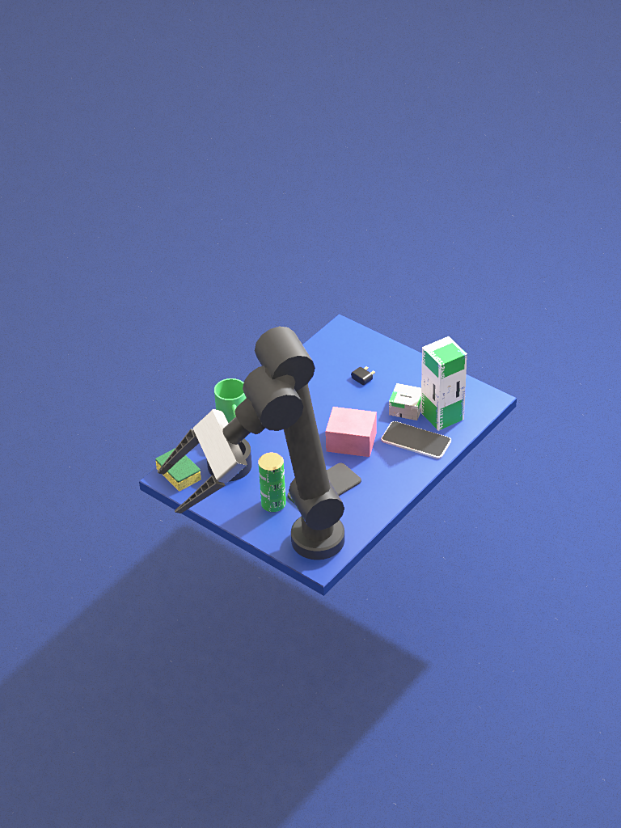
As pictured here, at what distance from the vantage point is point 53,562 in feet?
14.268

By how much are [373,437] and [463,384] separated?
0.761 ft

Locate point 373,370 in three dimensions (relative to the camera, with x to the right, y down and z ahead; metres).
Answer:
(0.146, -0.101, 3.873)

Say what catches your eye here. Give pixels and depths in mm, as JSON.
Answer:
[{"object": "box", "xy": [351, 432], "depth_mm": 3630}, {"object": "plug", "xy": [362, 375], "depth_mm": 3828}]

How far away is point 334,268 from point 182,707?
5.740ft

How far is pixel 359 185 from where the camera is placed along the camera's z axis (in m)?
5.565

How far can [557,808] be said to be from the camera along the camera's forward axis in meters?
3.750

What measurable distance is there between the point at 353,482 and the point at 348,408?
0.607 feet

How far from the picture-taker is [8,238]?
540.7cm

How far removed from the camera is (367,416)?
366.6 cm

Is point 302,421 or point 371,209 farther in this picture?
point 371,209

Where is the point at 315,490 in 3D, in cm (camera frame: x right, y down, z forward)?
(1.1, 15.3, 332.7)

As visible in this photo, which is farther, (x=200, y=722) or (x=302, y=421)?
(x=200, y=722)

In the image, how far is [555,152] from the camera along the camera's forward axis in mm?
5675

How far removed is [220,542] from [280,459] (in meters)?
0.962

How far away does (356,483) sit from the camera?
11.781ft

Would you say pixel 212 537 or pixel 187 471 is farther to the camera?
pixel 212 537

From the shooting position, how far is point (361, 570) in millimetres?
4296
